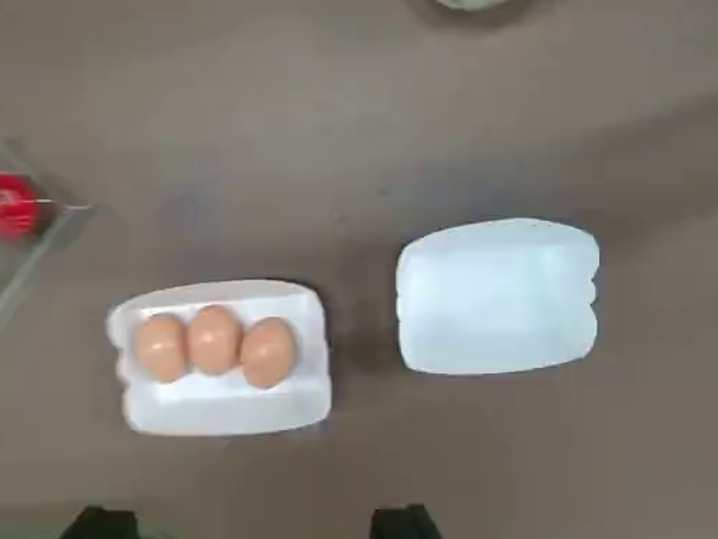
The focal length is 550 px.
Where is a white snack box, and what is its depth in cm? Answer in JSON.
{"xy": [498, 297], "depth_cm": 43.6}
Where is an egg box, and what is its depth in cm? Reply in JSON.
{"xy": [219, 355], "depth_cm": 43.5}
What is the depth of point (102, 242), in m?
0.45
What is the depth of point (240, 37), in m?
0.40
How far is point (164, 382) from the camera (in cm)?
45.1
